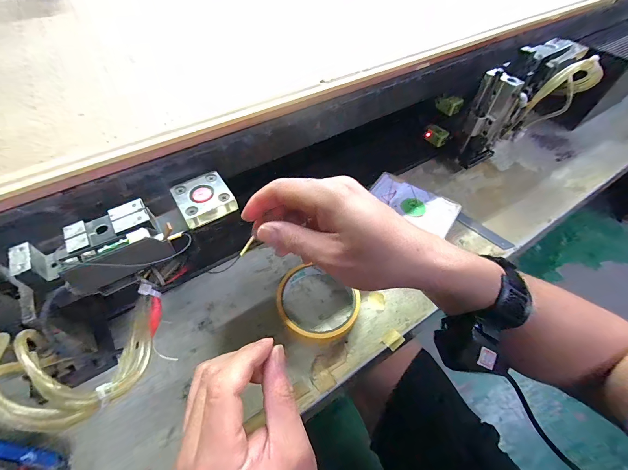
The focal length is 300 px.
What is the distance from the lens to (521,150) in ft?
1.597

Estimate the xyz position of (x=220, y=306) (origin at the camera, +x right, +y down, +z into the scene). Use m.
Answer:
(-0.104, 0.080, 0.331)

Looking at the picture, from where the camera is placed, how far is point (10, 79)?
287 millimetres

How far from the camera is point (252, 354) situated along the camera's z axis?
0.653 ft

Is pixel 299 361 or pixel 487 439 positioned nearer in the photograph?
pixel 299 361

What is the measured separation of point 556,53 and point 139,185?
50.8cm

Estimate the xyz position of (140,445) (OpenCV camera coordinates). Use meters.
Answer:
(-0.151, 0.183, 0.258)

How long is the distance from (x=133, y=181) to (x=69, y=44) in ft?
0.837

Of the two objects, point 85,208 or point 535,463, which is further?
point 535,463

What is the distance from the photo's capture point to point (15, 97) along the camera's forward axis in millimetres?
264

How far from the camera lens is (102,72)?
0.964ft

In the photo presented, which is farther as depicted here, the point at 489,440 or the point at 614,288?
the point at 614,288

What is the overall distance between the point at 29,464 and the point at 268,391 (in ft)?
0.693

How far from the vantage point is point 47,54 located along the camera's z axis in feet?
1.063

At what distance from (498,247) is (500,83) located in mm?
203

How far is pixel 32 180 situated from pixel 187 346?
0.637 feet

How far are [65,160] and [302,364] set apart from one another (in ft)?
0.858

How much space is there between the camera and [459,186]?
44.9cm

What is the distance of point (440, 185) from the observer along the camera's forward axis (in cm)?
46.0

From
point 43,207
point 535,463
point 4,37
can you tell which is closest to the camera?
point 43,207

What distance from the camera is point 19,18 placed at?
0.397 meters

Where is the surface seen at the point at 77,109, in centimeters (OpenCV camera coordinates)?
(-20.0, -10.7, 25.0)

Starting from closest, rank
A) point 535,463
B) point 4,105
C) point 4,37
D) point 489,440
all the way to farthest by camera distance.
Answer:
point 4,105
point 4,37
point 489,440
point 535,463
